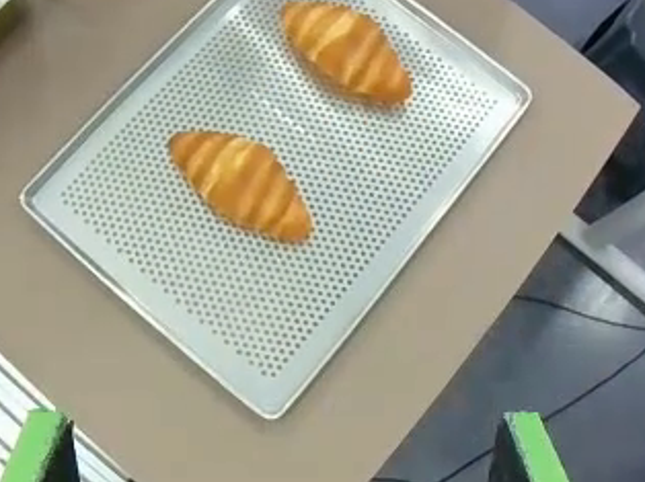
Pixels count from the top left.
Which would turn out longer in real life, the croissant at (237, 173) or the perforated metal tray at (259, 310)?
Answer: the perforated metal tray
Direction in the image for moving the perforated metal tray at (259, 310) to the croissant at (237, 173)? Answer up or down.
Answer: up
